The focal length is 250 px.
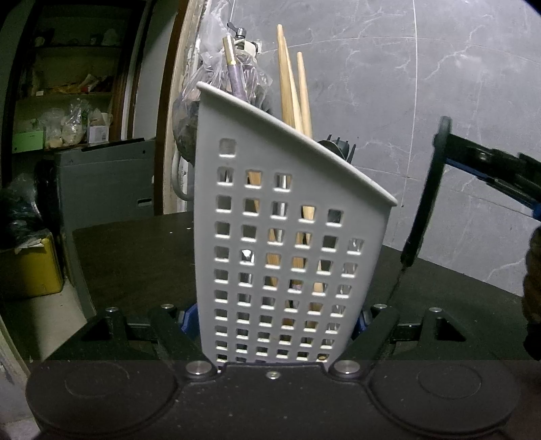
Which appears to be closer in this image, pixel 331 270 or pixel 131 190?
pixel 331 270

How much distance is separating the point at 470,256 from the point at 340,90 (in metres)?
0.430

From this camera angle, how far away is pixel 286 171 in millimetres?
81

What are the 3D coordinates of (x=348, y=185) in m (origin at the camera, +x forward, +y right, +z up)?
(0.081, 0.025, 0.016)

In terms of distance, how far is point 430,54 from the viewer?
322 millimetres

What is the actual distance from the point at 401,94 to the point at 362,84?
0.290 feet

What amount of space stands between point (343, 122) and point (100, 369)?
0.555 meters

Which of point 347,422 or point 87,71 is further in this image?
point 87,71

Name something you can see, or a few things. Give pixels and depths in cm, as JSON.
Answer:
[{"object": "utensil basket", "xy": [281, 257], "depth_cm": 9.3}]

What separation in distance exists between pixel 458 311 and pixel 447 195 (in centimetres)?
22.1

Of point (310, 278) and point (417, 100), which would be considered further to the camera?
point (417, 100)

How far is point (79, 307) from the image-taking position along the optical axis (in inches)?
39.89

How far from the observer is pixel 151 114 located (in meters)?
1.205

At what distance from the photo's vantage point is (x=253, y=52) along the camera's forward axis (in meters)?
0.580

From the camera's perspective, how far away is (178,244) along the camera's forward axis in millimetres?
365

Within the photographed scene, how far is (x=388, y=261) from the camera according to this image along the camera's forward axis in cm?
40.1

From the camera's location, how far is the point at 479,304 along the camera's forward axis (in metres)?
0.274

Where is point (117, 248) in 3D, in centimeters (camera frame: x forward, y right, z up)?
(31.8, -22.7, -2.3)
